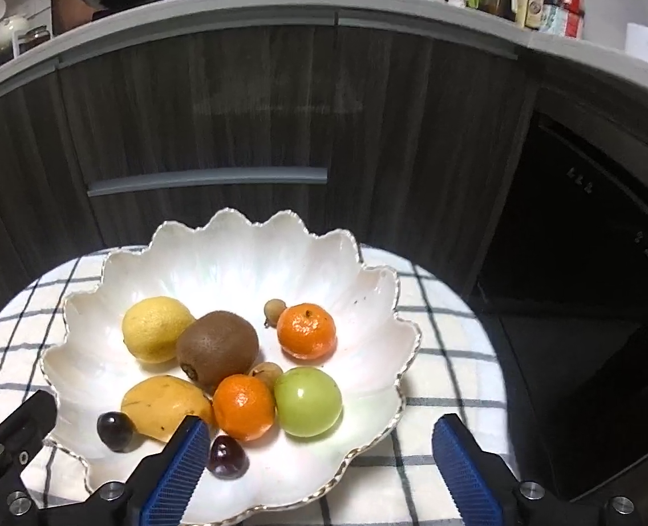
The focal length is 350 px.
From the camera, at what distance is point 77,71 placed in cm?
53.8

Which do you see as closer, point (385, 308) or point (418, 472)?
point (418, 472)

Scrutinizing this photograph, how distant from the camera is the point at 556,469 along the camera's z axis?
44.1cm

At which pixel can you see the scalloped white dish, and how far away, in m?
[372,330], 0.276 m

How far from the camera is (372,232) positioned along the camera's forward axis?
828 mm

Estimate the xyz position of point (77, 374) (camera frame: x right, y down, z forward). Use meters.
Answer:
(-0.198, 0.080, 0.220)

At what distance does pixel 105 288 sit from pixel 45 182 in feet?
2.321

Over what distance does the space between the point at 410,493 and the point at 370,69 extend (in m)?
0.663

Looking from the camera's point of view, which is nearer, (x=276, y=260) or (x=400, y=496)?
(x=400, y=496)

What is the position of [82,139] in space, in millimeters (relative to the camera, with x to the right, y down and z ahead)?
(-548, -315, 642)

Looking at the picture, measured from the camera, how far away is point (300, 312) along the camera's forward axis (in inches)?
10.84

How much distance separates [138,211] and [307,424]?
0.756 metres

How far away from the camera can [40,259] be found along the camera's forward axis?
2.746ft

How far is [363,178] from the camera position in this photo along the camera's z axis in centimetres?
74.3

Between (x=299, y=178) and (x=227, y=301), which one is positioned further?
(x=299, y=178)

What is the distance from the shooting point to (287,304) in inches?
13.14

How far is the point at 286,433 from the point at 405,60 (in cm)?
64.8

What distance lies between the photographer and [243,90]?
0.622m
